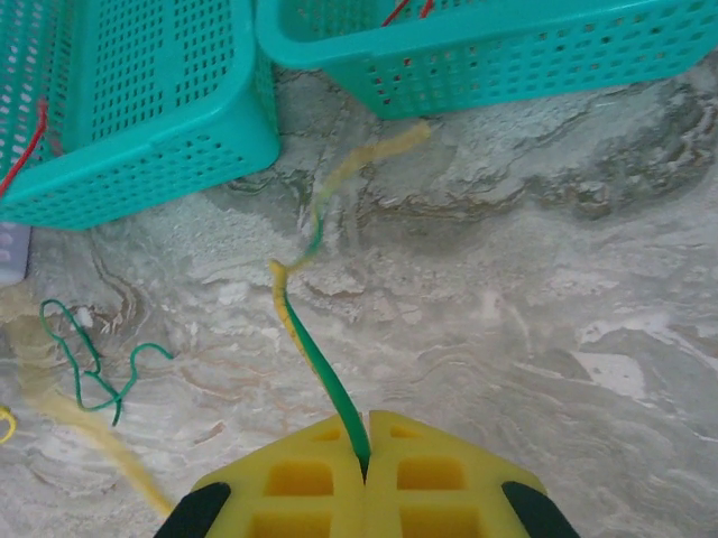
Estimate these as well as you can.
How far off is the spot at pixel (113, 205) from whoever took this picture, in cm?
31.7 centimeters.
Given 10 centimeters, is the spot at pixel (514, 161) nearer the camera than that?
No.
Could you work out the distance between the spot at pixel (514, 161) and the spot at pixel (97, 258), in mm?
322 millimeters.
